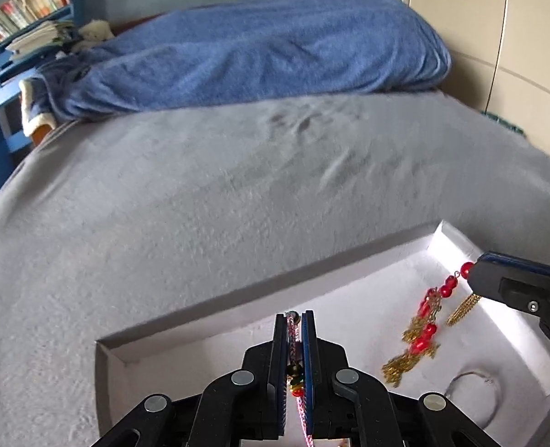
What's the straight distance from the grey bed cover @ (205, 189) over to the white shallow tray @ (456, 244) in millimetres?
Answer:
About 285 mm.
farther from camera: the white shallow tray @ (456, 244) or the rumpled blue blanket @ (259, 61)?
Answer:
The rumpled blue blanket.
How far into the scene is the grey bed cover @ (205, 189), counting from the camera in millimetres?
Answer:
About 343 mm.
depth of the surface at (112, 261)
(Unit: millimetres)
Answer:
About 254 mm.
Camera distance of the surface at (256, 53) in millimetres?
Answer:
About 695 mm.
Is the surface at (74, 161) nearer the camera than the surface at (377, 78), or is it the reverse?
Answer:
The surface at (74, 161).
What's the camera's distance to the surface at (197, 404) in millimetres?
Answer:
About 68 mm.
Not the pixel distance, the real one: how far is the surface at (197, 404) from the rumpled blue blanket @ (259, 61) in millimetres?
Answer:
About 813 mm.
